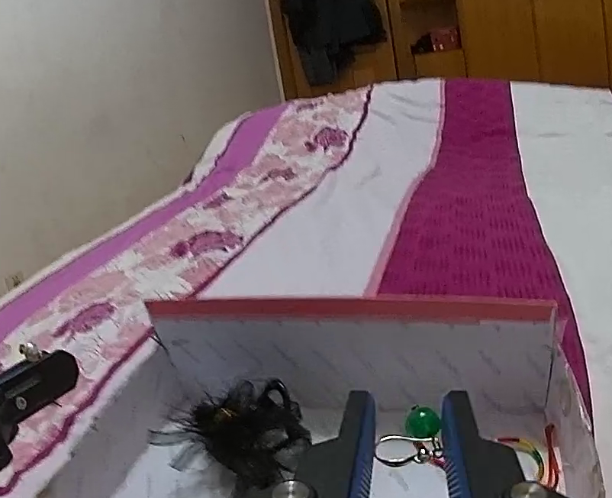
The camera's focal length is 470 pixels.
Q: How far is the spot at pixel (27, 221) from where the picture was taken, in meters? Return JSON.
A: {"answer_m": 1.604}
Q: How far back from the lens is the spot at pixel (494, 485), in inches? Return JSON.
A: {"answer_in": 2.9}
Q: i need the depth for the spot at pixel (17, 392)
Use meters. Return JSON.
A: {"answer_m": 0.147}
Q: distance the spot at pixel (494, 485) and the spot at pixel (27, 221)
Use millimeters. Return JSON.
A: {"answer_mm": 1915}
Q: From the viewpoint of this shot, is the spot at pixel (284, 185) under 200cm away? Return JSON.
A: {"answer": true}
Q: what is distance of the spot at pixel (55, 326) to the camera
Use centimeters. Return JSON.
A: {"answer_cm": 52.8}
